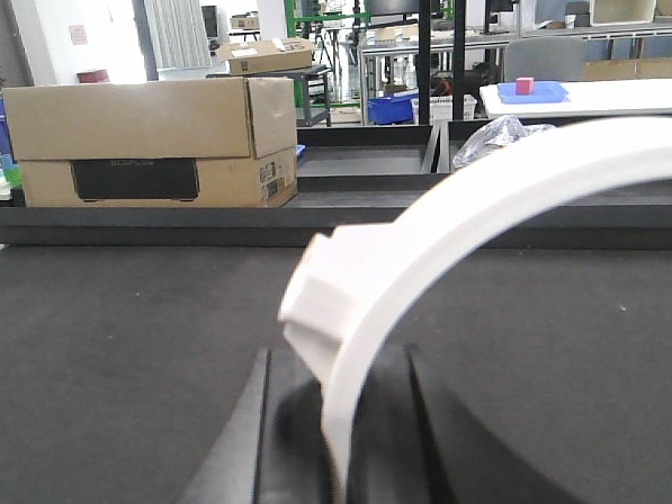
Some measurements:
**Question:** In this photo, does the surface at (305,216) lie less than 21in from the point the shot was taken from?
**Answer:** No.

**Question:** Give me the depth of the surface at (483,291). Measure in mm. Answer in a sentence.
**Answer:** Along the camera's viewing axis, the surface at (483,291) is 791mm out.

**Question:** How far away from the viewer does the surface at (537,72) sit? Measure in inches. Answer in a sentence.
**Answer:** The camera sees the surface at (537,72) at a depth of 106.6in.

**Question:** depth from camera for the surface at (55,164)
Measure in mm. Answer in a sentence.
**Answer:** The camera sees the surface at (55,164) at a depth of 1016mm.

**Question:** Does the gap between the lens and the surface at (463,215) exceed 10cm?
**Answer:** No.

